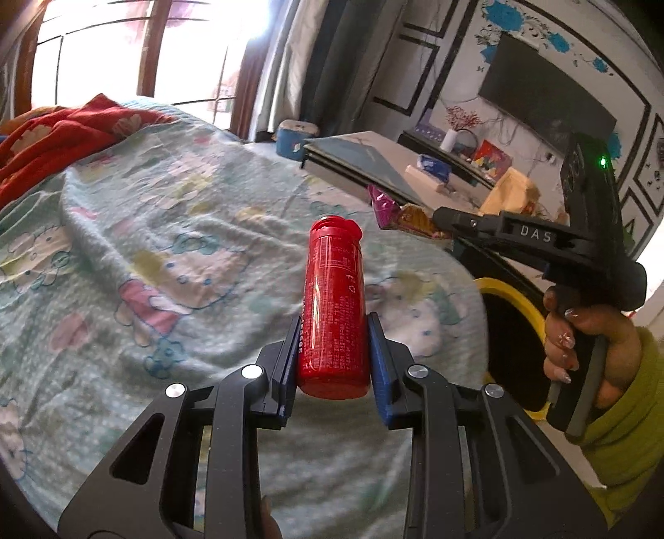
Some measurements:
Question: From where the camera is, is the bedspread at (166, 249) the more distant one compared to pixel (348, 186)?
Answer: No.

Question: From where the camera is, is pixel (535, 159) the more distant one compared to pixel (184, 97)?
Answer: Yes.

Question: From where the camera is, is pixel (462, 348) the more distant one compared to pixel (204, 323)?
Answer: Yes.

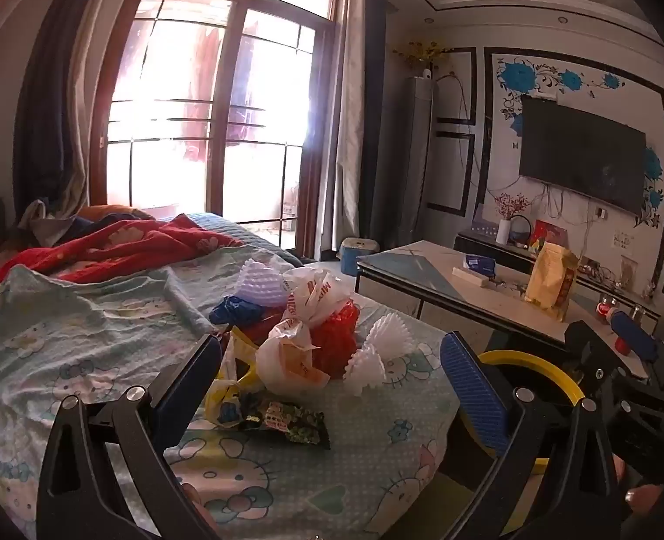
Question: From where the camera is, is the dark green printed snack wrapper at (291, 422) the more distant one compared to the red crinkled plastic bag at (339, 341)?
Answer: No.

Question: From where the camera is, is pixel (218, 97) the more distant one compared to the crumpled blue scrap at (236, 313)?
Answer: Yes.

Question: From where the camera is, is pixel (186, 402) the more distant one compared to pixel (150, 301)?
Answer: No.

